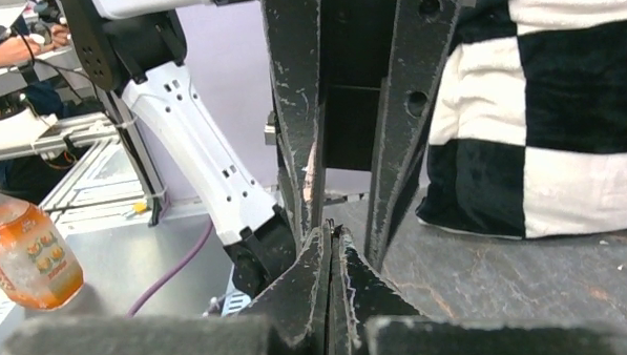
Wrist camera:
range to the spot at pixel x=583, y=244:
57.8 cm
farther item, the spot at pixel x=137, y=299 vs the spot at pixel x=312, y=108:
the spot at pixel x=137, y=299
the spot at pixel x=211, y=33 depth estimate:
71.5 cm
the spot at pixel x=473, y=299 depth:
53.9 cm
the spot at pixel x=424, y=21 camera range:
15.4 cm
